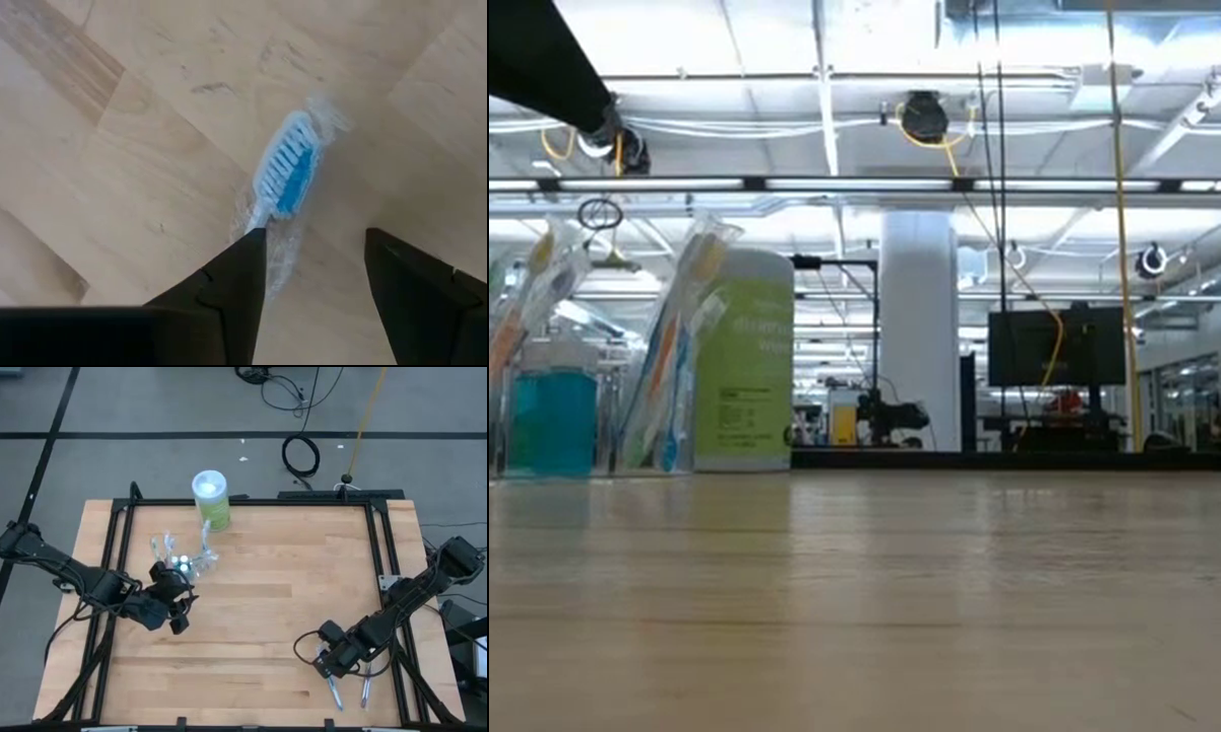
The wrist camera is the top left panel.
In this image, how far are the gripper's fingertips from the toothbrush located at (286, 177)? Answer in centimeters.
2.4
